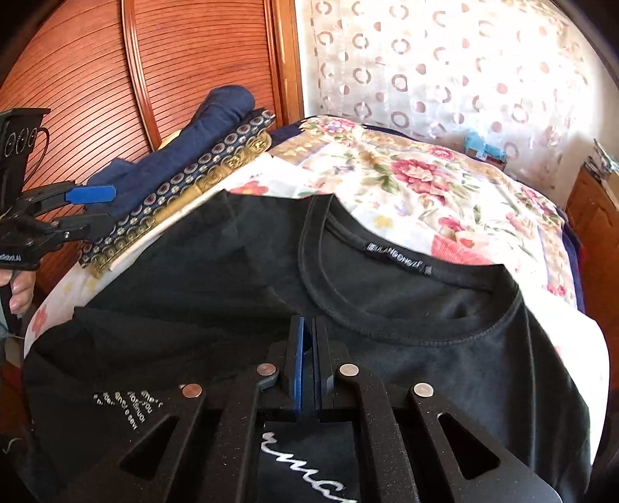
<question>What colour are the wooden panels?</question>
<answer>The wooden panels are reddish-brown.</answer>
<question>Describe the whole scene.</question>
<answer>A black T-shirt is spread out on a surface covered with floral fabric, with a gripper's dark jaws reaching in from the bottom. Folded dark blue and patterned fabrics lie at the upper left, where a hand holds another gripper device. Behind are reddish-brown wooden panels and a pale curtain with a ring pattern.</answer>
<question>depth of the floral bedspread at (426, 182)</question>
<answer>~73.1 cm</answer>
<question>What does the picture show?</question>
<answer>It shows a black T-shirt laid out on floral fabric in front of a gripper, with another hand-held gripper at the left.</answer>
